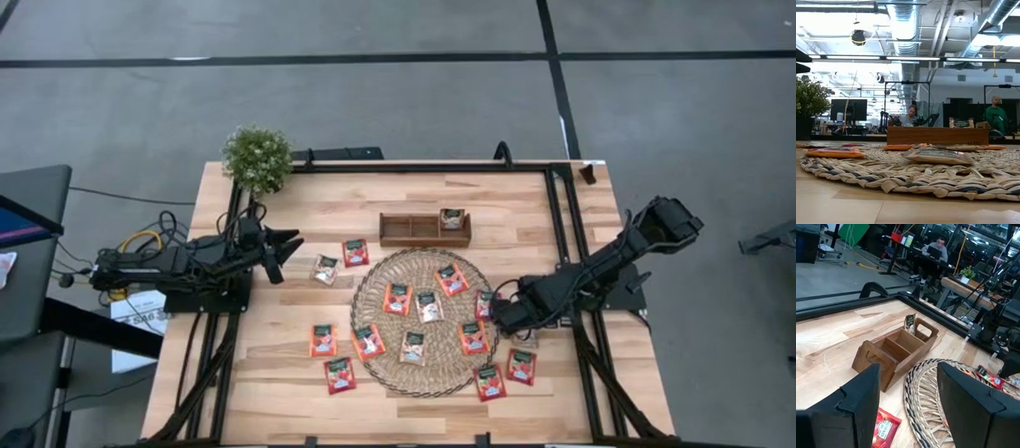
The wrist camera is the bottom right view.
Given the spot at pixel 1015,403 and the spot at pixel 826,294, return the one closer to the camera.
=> The nearer one is the spot at pixel 1015,403.
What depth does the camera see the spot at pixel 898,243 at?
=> Close to 3.74 m.
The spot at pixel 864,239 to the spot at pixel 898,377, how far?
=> Roughly 4.52 m.
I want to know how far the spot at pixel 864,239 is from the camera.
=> Roughly 4.26 m.
